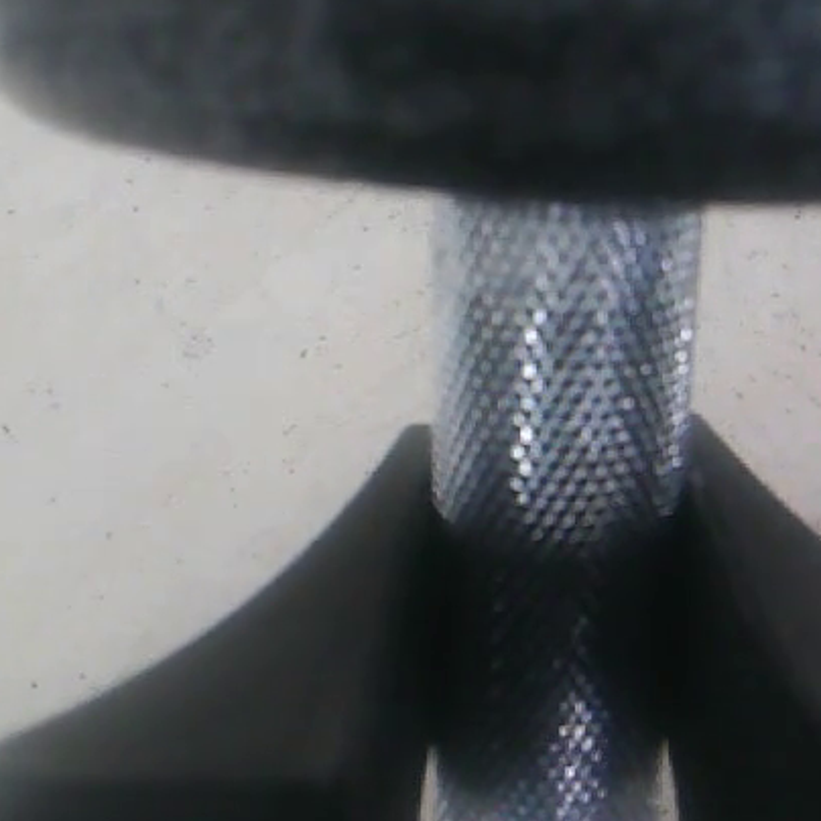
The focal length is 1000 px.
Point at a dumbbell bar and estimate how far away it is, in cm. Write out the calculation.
Location: (563, 368)
Edge pixels: (439, 516), (669, 522)
Size in the image = sqrt((669 - 439)^2 + (522 - 516)^2) = 230 px
True size: about 2.4 cm
Distance = focal length * true size / size in the image = 1000 * 2.4 / 230 = 10.4 cm
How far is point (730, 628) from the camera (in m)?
0.086
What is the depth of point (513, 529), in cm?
10.1
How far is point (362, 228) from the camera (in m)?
0.241
